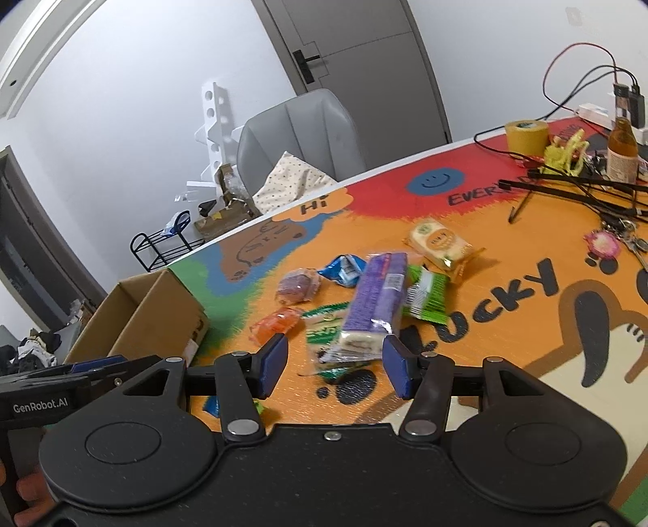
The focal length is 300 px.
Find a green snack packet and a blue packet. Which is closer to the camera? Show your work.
Green snack packet: at (426, 293), depth: about 25.6 cm
Blue packet: at (345, 269), depth: about 32.3 cm
Depths: 25.6 < 32.3
Closer: green snack packet
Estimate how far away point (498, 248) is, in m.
0.29
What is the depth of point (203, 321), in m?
0.37
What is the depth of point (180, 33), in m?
1.32
